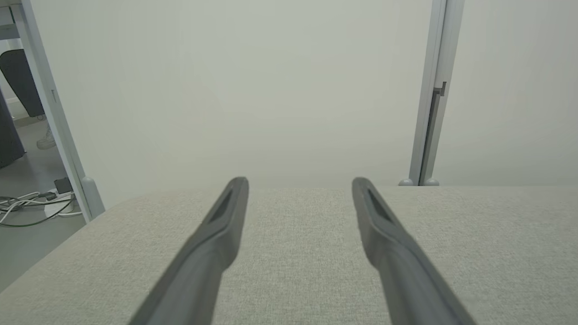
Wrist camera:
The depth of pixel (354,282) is 26.5 centimetres.
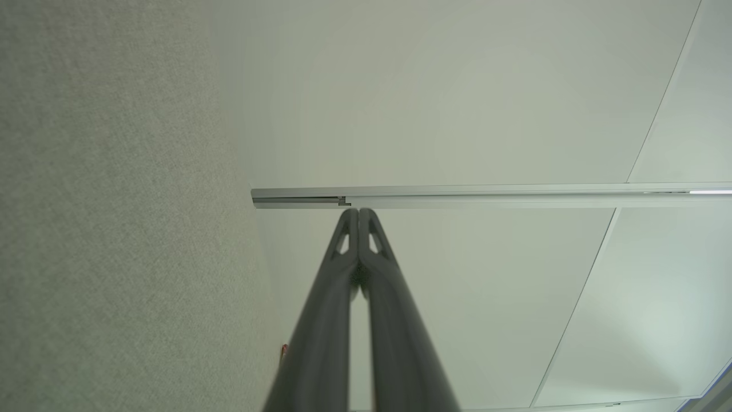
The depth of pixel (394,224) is 79.8 centimetres.
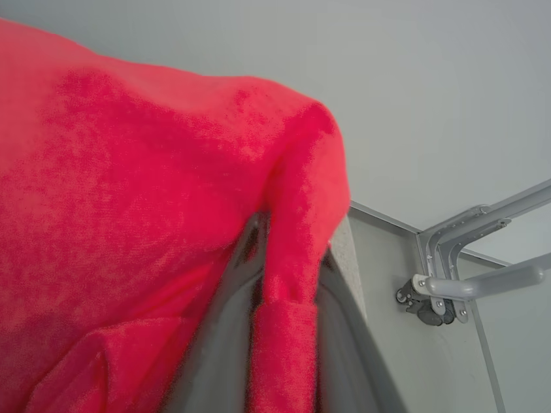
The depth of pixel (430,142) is 62.6 centimetres.
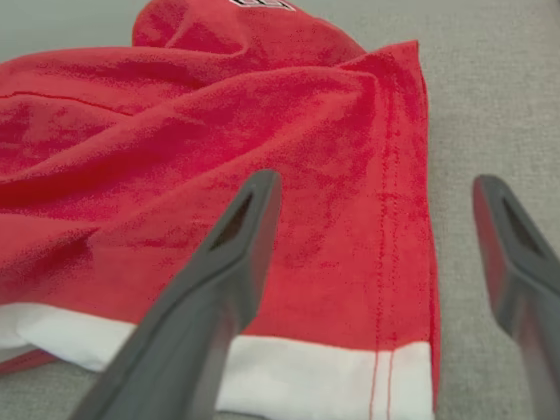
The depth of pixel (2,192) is 21.0 centimetres.
